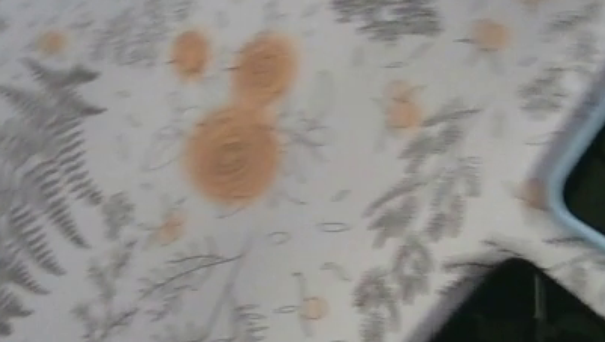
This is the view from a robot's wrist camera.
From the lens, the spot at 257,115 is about thirty centimetres away.
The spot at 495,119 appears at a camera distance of twenty-six centimetres.
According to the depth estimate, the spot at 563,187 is twenty-four centimetres from the camera.
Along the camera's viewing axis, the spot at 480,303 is twenty-four centimetres out.
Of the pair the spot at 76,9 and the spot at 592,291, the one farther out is the spot at 76,9.
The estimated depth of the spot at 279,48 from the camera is thirty centimetres.
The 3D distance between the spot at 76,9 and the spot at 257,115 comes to twelve centimetres.
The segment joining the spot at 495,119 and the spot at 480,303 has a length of seven centimetres.
